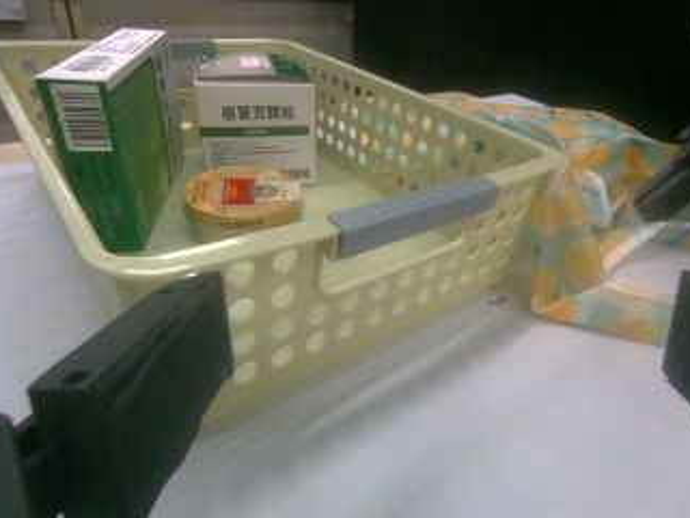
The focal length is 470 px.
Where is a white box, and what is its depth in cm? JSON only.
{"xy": [255, 117], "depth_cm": 31.0}
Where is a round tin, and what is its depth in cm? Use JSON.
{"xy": [242, 201], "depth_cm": 27.5}
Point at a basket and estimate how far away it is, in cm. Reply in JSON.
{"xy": [419, 203], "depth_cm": 16.9}
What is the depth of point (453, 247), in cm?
21.6
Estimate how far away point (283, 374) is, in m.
0.187
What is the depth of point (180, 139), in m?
0.357
